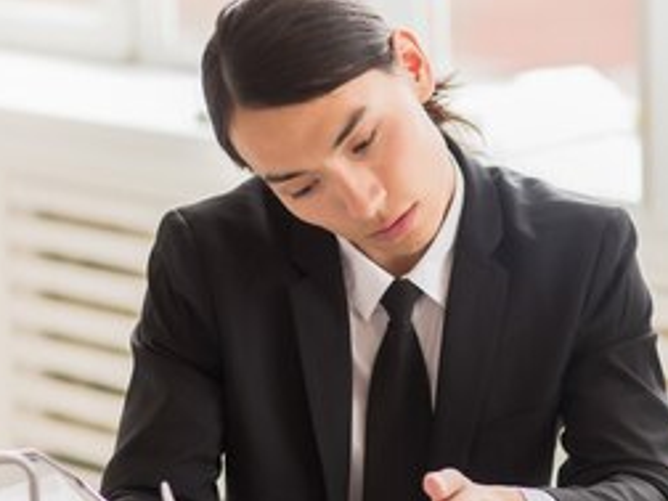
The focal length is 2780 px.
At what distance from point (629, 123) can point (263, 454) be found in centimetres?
193

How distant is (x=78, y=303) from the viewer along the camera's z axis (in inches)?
197

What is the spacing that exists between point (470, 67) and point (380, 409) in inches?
90.7

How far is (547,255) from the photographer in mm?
2527

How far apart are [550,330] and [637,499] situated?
195 mm

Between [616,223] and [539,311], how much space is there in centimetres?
12

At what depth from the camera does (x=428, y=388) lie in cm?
250

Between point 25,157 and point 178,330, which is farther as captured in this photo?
point 25,157

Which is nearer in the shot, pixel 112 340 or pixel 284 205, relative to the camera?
pixel 284 205

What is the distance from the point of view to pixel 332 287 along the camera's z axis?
251 centimetres

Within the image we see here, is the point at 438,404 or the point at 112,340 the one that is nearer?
the point at 438,404

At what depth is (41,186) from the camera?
16.4 feet

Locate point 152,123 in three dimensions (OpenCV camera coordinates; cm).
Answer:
(-31, -22, 477)

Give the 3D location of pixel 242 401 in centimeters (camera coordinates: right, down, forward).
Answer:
(-8, 14, 253)

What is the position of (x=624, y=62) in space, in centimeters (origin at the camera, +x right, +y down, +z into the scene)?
(46, -30, 443)

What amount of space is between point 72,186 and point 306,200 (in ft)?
8.39

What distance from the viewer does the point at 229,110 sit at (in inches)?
95.4

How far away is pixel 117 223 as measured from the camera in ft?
15.9

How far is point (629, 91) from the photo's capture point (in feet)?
14.6

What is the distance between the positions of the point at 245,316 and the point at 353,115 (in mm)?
247

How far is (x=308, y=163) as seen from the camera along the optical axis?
238 cm
